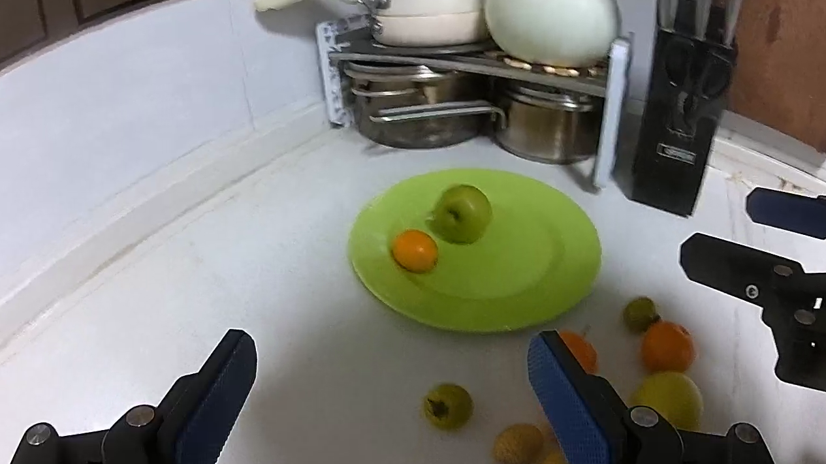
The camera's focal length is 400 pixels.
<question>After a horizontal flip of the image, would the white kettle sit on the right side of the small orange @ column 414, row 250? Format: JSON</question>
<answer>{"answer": "no"}</answer>
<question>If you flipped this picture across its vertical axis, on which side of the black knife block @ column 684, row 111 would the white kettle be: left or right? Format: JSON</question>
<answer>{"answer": "right"}</answer>
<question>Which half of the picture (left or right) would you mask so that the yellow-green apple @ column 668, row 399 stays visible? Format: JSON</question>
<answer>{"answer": "left"}</answer>
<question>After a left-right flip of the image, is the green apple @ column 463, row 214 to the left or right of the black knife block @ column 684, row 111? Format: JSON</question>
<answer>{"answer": "right"}</answer>
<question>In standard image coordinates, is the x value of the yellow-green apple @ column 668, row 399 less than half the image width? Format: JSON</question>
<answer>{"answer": "no"}</answer>
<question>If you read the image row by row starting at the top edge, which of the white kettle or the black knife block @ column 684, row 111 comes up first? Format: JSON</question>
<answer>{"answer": "the white kettle"}</answer>
